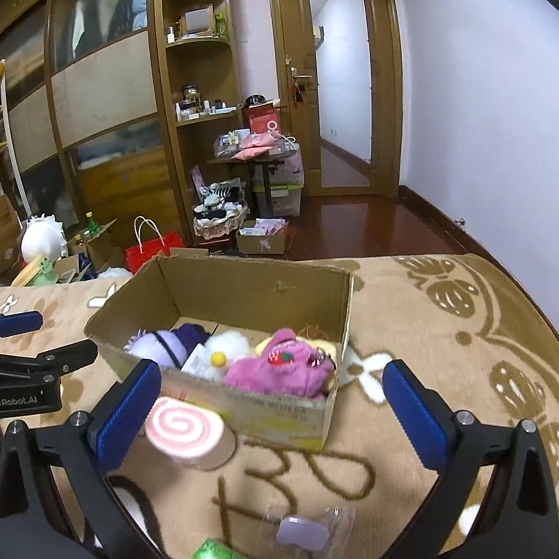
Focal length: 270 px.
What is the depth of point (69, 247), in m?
0.97
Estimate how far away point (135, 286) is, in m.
0.29
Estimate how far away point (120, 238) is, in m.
1.43
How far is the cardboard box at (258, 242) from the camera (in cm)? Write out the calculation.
True size ≈ 23.6 cm
Edges: (237, 244), (286, 240)
Size in pixels = √((286 - 237)² + (244 - 240)²) = 49 px
Depth = focal length × true size / size in pixels = 270 × 23.6 / 49 = 130.0 cm
